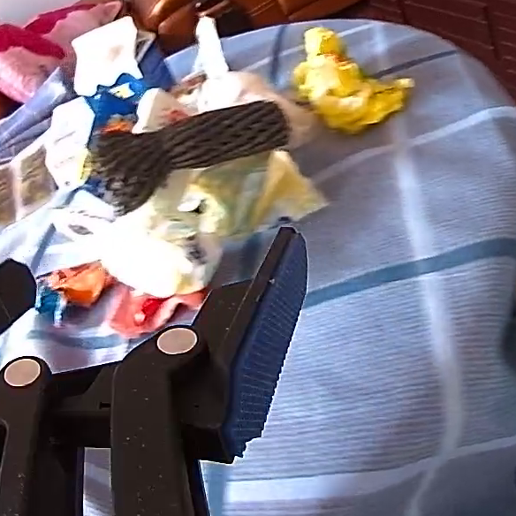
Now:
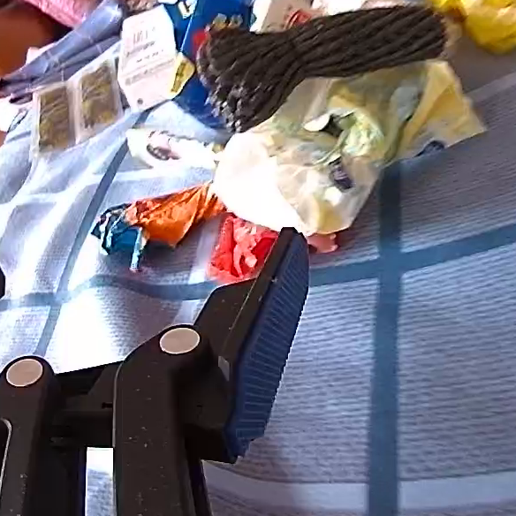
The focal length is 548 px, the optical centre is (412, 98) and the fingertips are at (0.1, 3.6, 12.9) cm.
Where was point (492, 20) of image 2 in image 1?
[337, 108]
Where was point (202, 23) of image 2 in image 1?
[104, 120]
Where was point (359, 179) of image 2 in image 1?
[209, 251]
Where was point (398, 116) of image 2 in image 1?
[247, 198]
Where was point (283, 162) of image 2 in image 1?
[155, 239]
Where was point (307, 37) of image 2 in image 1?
[171, 137]
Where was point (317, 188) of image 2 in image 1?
[176, 260]
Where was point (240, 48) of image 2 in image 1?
[119, 148]
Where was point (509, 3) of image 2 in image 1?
[351, 92]
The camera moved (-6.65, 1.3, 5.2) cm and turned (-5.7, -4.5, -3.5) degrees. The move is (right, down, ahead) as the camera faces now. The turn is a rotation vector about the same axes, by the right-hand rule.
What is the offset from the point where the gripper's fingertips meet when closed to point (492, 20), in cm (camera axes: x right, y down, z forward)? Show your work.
In image 1: (337, 108)
Lens distortion: small
With the camera's turn undone = (337, 108) rotated by (5.7, 4.5, 3.5) degrees = (381, 50)
Disparity in x = 381 - 492 = -111 px
Pixels from centre = 381 - 412 = -31 px
Depth = (focal length · move right - pixels from centre · move ahead) / disparity = (548 · (-6.65) - (-31) · 5.2) / (-111) = (-3644.2 - (-161.2)) / (-111) = -3483 / (-111) = 31.4 cm
Right of the camera = (x - centre x) · depth / focal length = (492 - 412) · 31.4 / 548 = 4.6 cm
Down from the camera = (y - centre y) · depth / focal length = (20 - 98) · 31.4 / 548 = -4.5 cm
Offset = (right, down, depth) - fingertips = (4.6, -4.5, 31.4) - (0.1, 3.6, 12.9) = (4.5, -8.1, 18.5) cm
If I closed now, would that point be between the fingertips? no
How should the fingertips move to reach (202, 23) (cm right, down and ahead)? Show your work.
In image 1: (104, 120)
Lens distortion: too large to triangulate
Depth by eye ≈ 29.0 cm
Right of the camera ≈ -11.8 cm
Down from the camera ≈ -4.2 cm
Offset = (right, down, depth) - fingertips = (-11.8, -4.2, 29.0) - (0.1, 3.6, 12.9) = (-11.9, -7.8, 16.1) cm
If I closed now, would that point be between the fingertips? no
